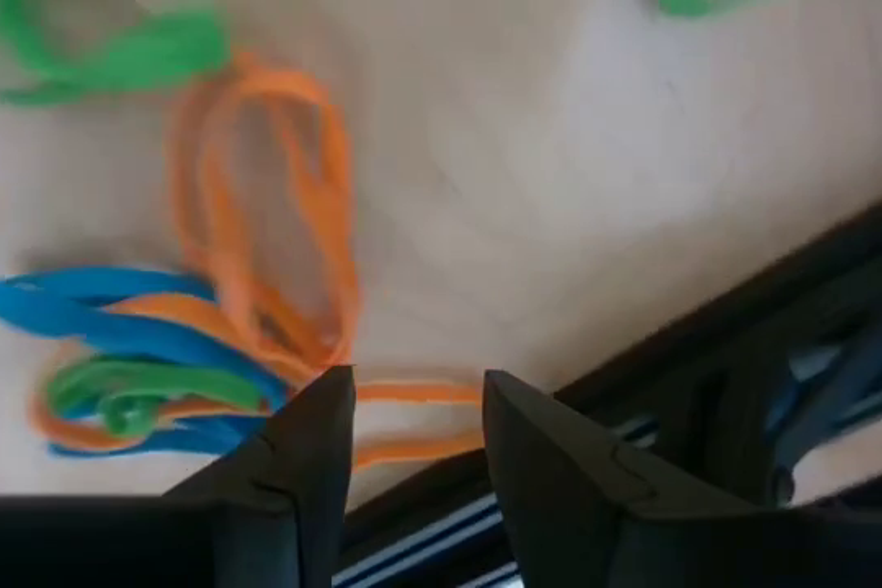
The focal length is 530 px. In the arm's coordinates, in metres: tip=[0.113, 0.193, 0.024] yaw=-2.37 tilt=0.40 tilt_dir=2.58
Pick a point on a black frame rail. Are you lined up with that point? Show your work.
Black frame rail: pixel (698, 353)
Going straight down, the gripper lands at: (405, 297)
Gap right in the image ≈ 0.078 m
Gap up in the image ≈ -0.019 m
Image right, in the arm's axes = (cos(yaw), sin(yaw)) = (cos(-2.37), sin(-2.37)) = (-0.717, -0.697)
Image up, in the arm's axes = (-sin(yaw), cos(yaw)) = (0.697, -0.717)
Move = gap right × image right + gap up × image up = 0.078 × (-0.717, -0.697) + (-0.019) × (0.697, -0.717) = (-0.069, -0.041) m
Goal = tip + move = (0.113, 0.193) + (-0.069, -0.041) = (0.044, 0.152) m
Length of the move = √((-0.069)² + (-0.041)²) = 0.080 m
Lined up (within 0.02 m)? 0.080 ≥ 0.02, so no
